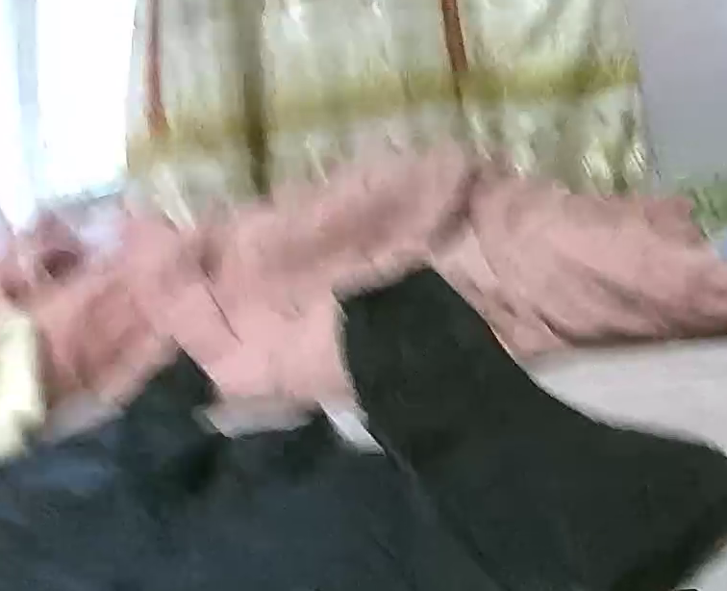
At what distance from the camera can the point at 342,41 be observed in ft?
3.913

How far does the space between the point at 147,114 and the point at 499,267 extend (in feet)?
3.491

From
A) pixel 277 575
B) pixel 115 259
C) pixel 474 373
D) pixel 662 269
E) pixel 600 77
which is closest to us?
pixel 277 575

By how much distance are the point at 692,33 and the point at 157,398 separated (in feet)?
4.249

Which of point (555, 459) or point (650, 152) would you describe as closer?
point (555, 459)

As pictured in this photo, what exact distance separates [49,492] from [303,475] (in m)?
0.229

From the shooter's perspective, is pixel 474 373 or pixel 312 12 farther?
pixel 312 12

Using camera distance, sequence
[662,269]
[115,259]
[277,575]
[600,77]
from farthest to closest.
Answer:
[600,77], [115,259], [662,269], [277,575]

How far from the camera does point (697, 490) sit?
0.254m

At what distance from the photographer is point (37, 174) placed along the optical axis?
5.859 ft

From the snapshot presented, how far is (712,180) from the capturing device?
1.185 meters

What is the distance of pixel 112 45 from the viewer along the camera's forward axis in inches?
64.73

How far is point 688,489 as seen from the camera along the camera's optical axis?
0.255m

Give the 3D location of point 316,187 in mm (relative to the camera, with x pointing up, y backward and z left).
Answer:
(163, -881, 73)

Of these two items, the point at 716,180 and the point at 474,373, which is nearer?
the point at 474,373

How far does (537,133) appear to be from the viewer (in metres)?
1.182

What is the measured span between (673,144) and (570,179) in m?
0.273

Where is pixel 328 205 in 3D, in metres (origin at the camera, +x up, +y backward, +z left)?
(0.128, -0.835, 0.052)

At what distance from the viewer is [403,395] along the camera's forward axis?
47.6cm

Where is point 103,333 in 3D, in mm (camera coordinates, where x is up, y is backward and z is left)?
(-35, -818, 386)

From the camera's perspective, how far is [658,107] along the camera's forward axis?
1.184 metres

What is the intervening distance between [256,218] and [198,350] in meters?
0.256

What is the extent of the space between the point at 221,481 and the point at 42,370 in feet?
1.612
